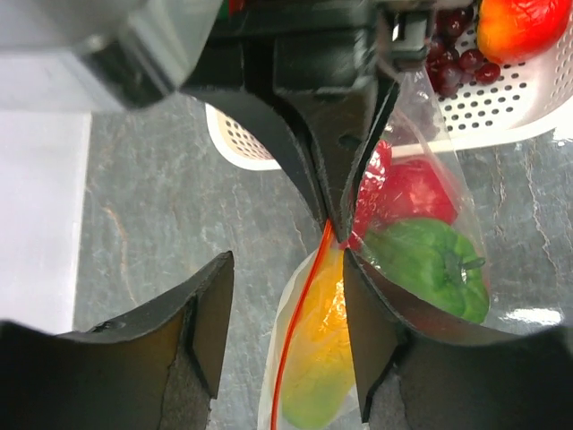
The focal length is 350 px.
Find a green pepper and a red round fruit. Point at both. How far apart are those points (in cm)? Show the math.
Green pepper: pixel (421, 254), depth ≈ 21.3 cm
Red round fruit: pixel (470, 62), depth ≈ 31.7 cm
Gap across the image ≈ 18.4 cm
Depth gap = 31.7 - 21.3 = 10.4 cm
Distance = sqrt(gap across the image^2 + depth gap^2) = sqrt(18.4^2 + 10.4^2) = 21.1 cm
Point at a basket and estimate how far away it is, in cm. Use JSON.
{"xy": [528, 102], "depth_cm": 32.6}
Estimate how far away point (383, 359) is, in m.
0.083
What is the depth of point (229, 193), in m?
0.479
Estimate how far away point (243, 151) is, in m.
0.390
